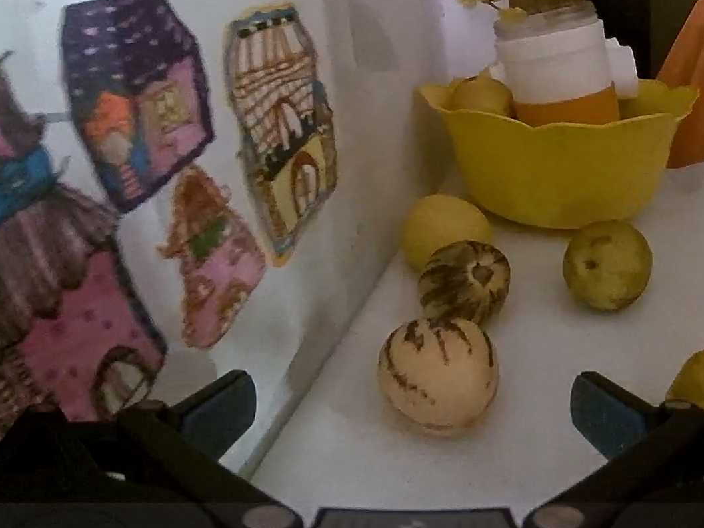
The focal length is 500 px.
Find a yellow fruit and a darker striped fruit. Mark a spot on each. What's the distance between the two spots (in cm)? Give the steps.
Yellow fruit: at (446, 231), depth: about 29.4 cm
Darker striped fruit: at (464, 284), depth: about 25.9 cm
Difference across the image: about 3.0 cm
Depth difference = 29.4 - 25.9 = 3.5 cm
Total distance = sqrt(difference across the image^2 + depth difference^2) = sqrt(3.0^2 + 3.5^2) = 4.6 cm
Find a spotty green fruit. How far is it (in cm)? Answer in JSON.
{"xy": [607, 264], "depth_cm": 25.2}
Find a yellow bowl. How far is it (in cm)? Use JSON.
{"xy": [563, 167], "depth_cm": 30.3}
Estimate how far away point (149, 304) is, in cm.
13.5
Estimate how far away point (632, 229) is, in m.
0.265
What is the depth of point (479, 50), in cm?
42.8
